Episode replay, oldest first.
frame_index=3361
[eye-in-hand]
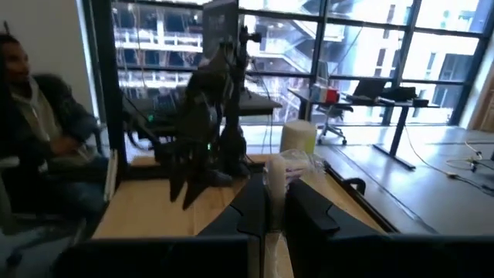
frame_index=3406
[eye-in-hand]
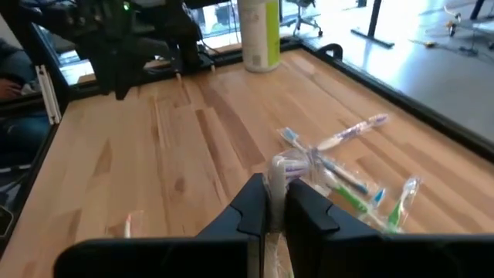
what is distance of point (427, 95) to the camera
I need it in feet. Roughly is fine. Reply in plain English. Estimated at 7 feet.
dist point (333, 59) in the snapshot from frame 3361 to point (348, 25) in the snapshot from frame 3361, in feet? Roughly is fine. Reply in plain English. About 2 feet.
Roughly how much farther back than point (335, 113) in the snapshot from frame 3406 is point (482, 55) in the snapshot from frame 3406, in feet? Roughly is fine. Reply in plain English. Depth difference is 7 feet.
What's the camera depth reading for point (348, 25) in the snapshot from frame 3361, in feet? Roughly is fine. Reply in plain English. It's about 13 feet away.
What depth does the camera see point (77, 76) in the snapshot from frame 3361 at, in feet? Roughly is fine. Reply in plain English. It's roughly 10 feet from the lens.
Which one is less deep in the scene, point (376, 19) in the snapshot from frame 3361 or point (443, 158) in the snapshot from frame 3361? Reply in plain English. point (443, 158) in the snapshot from frame 3361
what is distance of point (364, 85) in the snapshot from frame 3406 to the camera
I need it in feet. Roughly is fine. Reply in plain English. 2 feet, roughly.
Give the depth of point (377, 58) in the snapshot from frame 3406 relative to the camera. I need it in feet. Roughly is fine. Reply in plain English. Approximately 9 feet.
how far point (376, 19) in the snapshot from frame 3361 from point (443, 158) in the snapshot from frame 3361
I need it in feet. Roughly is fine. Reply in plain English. That's roughly 8 feet.
